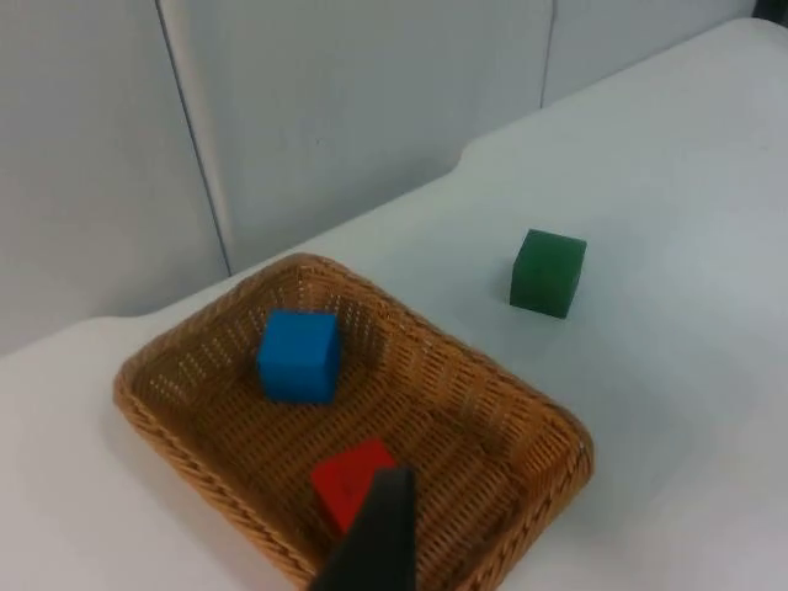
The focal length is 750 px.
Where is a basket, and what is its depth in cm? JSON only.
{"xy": [499, 456], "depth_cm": 52.9}
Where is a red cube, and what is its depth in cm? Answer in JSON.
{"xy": [342, 477], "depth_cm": 46.8}
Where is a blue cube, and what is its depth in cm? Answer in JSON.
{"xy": [299, 350], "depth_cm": 53.8}
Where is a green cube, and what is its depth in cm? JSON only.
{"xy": [546, 276], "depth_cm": 60.8}
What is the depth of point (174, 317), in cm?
65.1
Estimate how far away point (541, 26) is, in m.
0.78
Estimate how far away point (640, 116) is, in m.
0.85
